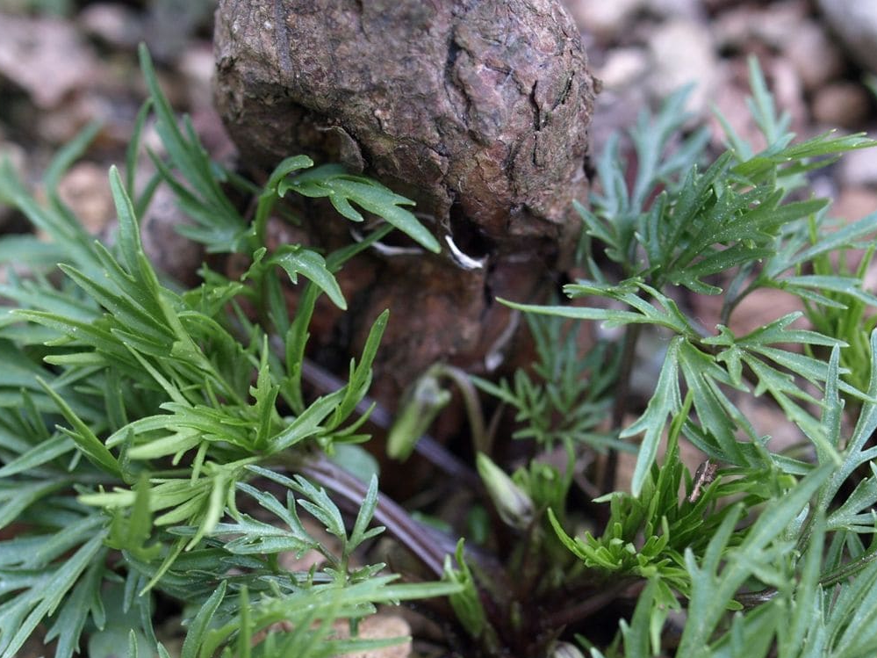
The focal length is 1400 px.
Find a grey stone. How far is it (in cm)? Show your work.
Location: (683, 60)
Opposite edges: (675, 18), (693, 110)
Size in the image = √((693 - 675)² + (110 - 18)²) = 94 px
Real size ≈ 1.6 cm
Depth = focal length · real size / size in the image = 1400 · 1.6 / 94 = 23.8 cm
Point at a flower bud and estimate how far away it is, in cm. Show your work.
Location: (415, 415)
Opposite edges: (391, 459), (436, 368)
Size in the image = √((436 - 391)² + (459 - 368)²) = 102 px
Real size ≈ 1.3 cm
Depth = focal length · real size / size in the image = 1400 · 1.3 / 102 = 17.8 cm
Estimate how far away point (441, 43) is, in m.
0.15
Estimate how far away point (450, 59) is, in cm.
15.0
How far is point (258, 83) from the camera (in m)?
0.15
